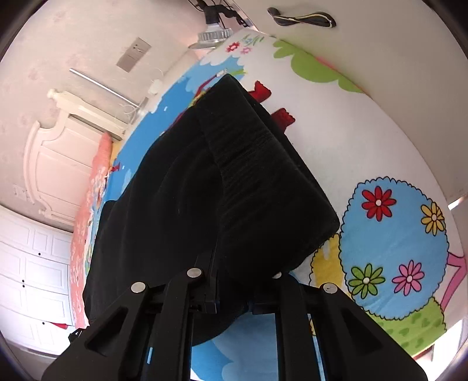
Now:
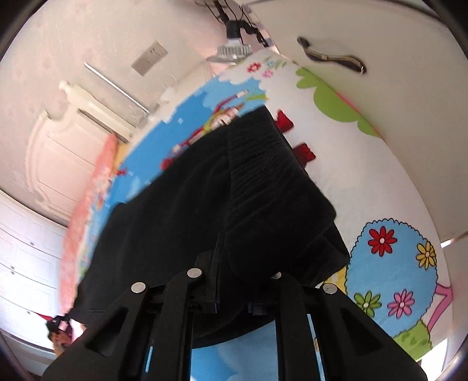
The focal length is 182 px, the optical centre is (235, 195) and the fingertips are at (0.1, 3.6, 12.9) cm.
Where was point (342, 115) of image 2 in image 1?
[321, 76]
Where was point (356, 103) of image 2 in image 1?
[334, 63]
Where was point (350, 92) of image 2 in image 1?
[326, 52]
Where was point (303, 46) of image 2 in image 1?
[272, 14]
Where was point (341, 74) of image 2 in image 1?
[315, 36]
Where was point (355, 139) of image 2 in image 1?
[336, 97]
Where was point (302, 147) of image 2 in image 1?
[281, 112]
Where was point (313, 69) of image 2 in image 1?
[291, 39]
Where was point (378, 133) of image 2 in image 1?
[361, 89]
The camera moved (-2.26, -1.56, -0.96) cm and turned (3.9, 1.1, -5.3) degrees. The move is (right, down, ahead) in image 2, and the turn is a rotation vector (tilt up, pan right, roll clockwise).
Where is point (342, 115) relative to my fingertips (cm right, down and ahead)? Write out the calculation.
Match in image 1: (321, 76)
Lens distortion: large, but it has little effect on this depth
Corrected for the turn = (321, 76) rotated by (-3.9, -1.1, 5.3) degrees = (323, 102)
Shift in x = 323 - 342 = -19 px
Pixels from centre = 323 - 235 = 88 px
Depth = (focal length · move right - pixels from centre · move ahead) / shift = (182 · (-2.26) - 88 · (-0.96)) / (-19) = (-411.32 - (-84.48)) / (-19) = -326.84 / (-19) = 17.2 cm
Right of the camera ≈ 12.7 cm
Down from the camera ≈ -9.4 cm
From the fingertips = (right, down, depth) - fingertips = (12.7, -9.4, 17.2) - (0.1, 3.6, 12.9) = (12.6, -13.0, 4.3) cm
Between the fingers? no
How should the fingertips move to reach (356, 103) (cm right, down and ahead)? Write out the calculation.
Match in image 1: (334, 63)
Lens distortion: too large to triangulate
Depth ≈ 14.9 cm
Right of the camera ≈ 13.6 cm
Down from the camera ≈ -10.1 cm
From the fingertips = (right, down, depth) - fingertips = (13.6, -10.1, 14.9) - (0.1, 3.6, 12.9) = (13.5, -13.7, 2.0) cm
Between the fingers? no
